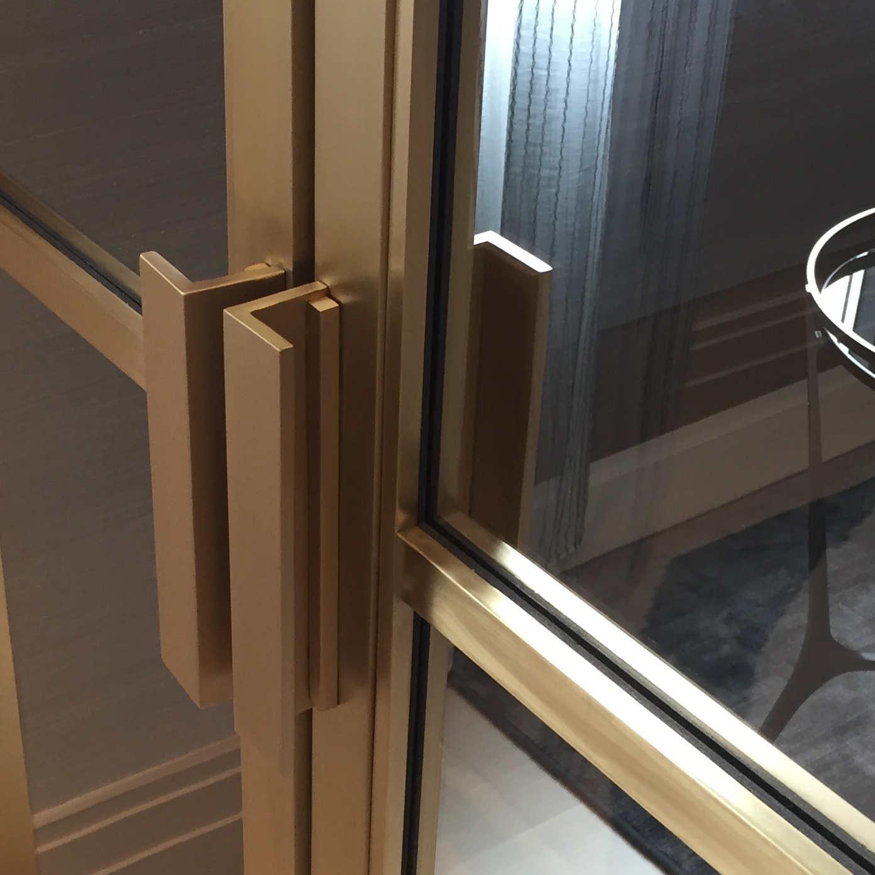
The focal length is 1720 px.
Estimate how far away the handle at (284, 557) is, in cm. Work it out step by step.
Opposite edges: (281, 292), (281, 771)
Real size: about 18.8 cm
Size in the image = 771 - 292 = 479 px
Distance from the camera = focal length * real size / size in the image = 1720 * 18.8 / 479 = 67.5 cm
